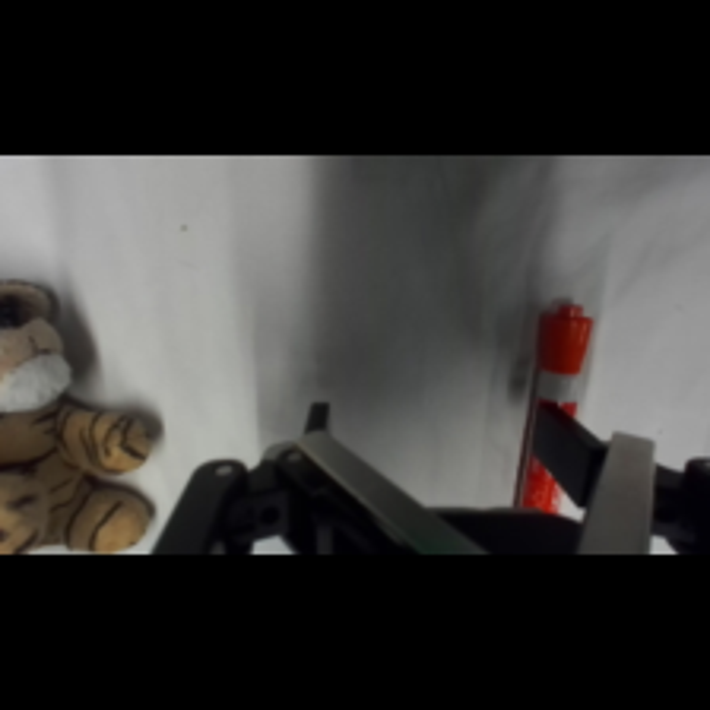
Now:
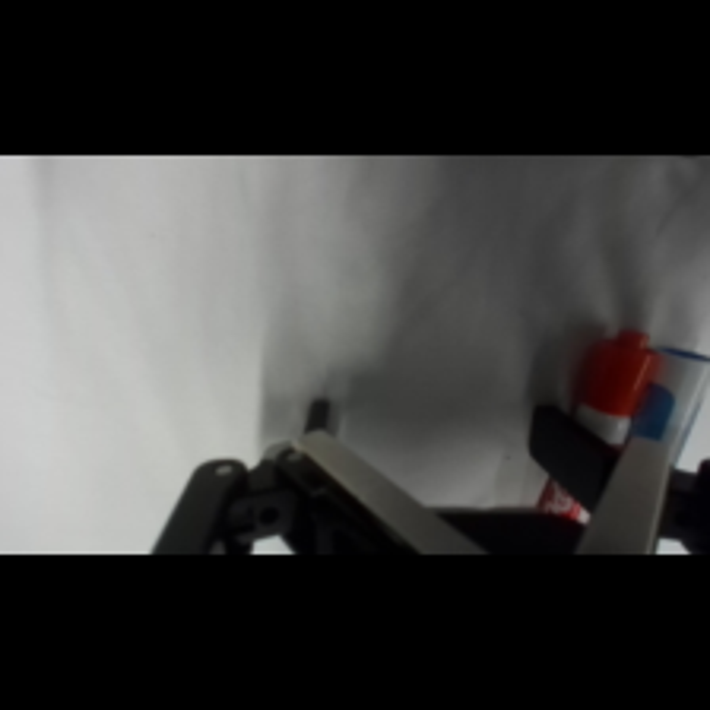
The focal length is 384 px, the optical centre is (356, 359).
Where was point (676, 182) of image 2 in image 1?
out of view
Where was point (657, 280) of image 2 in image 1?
out of view
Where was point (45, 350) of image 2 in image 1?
[283, 390]
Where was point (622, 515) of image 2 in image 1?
on the gripper
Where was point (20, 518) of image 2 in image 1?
hidden
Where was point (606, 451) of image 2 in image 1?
on the gripper
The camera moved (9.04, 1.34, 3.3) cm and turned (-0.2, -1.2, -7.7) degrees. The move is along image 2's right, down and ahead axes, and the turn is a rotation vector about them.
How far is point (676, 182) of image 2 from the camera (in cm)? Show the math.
Match in image 1: out of view, so can't triangulate
Estimated depth ≈ 12.8 cm
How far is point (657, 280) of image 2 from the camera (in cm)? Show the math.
Match in image 1: out of view, so can't triangulate
Estimated depth ≈ 13.6 cm
